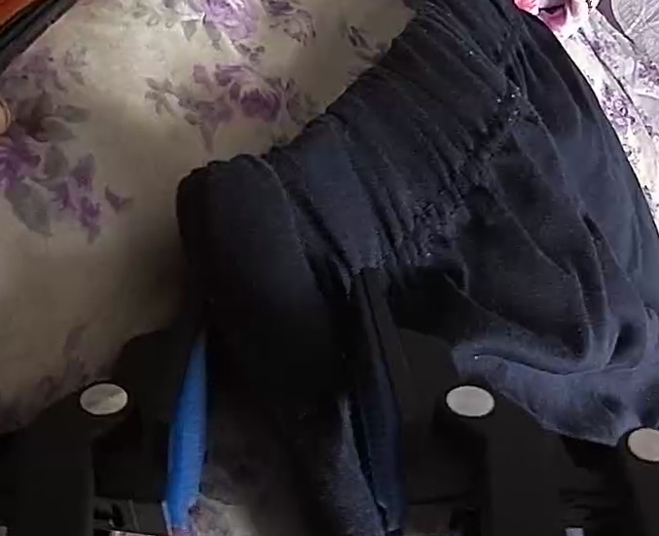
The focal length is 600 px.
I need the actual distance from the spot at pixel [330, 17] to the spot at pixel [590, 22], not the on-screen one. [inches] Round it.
Approx. 26 inches.
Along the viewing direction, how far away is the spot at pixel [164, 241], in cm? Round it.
Approx. 11 centimeters.
